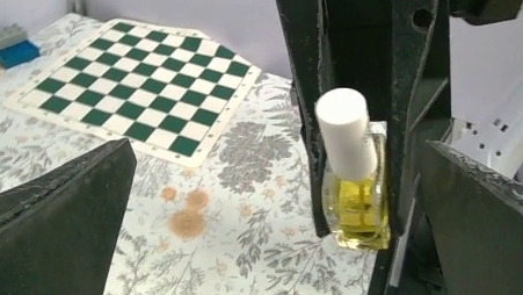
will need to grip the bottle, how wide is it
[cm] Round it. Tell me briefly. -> It's about 2 cm across.
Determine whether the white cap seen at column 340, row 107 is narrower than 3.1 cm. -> yes
